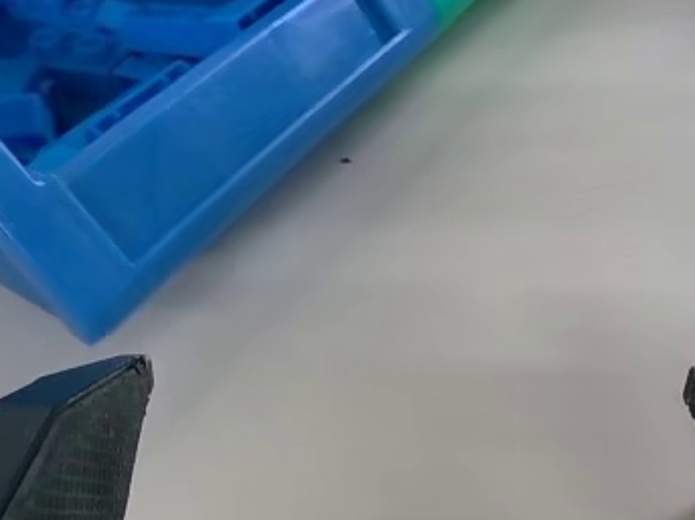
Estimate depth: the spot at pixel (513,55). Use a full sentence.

The estimated depth of the spot at pixel (513,55) from the camera is 25.9 centimetres.

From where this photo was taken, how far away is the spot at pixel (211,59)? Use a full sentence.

The camera depth at the spot at pixel (211,59) is 18.5 centimetres.

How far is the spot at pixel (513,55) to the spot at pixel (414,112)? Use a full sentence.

The spot at pixel (513,55) and the spot at pixel (414,112) sit about 4.1 centimetres from each other.

